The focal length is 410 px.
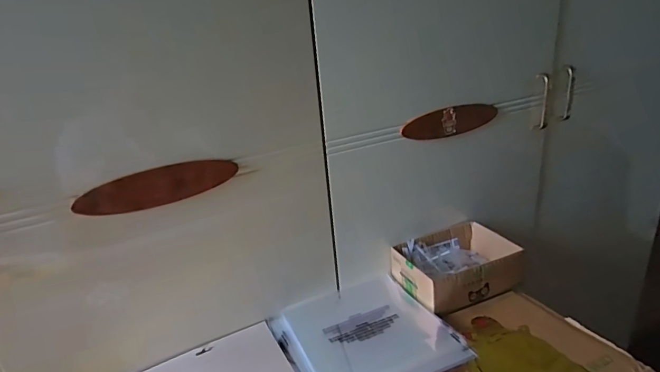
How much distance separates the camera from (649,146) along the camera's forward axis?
1037 mm

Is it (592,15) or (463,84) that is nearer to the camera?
(463,84)

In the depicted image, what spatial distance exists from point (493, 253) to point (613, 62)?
660 mm

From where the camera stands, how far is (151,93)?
722mm

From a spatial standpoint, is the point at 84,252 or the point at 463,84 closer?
the point at 84,252

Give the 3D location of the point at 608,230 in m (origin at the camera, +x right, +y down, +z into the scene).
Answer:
(0.809, 0.128, 1.196)

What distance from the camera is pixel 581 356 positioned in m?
0.56

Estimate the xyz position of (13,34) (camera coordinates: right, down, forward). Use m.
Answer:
(-0.449, -0.215, 0.585)

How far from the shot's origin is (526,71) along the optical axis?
2.452ft

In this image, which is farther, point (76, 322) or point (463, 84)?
point (463, 84)

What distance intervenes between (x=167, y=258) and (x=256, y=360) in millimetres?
210

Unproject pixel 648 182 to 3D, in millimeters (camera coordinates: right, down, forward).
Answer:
(839, -10, 1086)

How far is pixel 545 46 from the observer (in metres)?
0.73

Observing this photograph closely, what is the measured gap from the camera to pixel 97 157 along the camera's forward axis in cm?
65.0

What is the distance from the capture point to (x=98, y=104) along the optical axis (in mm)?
661

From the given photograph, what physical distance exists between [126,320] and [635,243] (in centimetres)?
130.3

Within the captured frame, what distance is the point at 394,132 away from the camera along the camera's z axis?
0.66 meters

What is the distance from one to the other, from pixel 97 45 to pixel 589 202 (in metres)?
1.27

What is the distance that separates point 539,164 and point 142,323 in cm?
77.5

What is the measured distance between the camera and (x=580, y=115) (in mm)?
1117

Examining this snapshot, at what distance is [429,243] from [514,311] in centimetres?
17.9

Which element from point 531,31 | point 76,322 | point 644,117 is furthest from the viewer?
point 644,117

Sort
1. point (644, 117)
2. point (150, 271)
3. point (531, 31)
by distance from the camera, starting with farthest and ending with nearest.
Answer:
point (644, 117) → point (531, 31) → point (150, 271)
